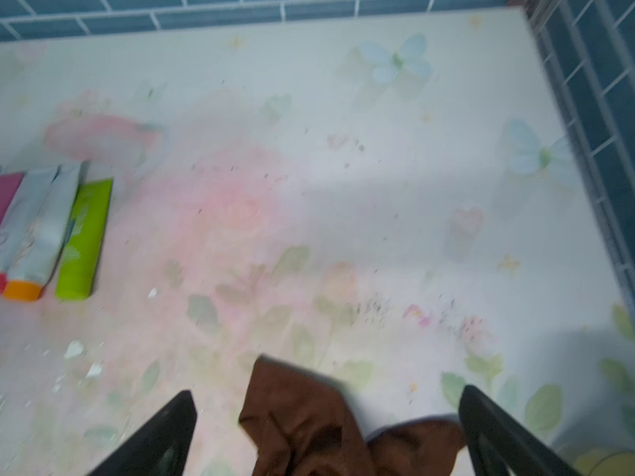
Of the two, the point at [574, 208] and the point at [297, 416], the one nearest the camera is the point at [297, 416].
In camera coordinates, the point at [122, 90] has a depth of 0.427 m.
The distance between the lens and the point at [246, 119] is 0.400 m.
From where the picture was taken, the point at [439, 421] is about 0.270 m away.
The distance separating the point at [272, 371] and the point at [439, 421] is roughly 0.180 m.
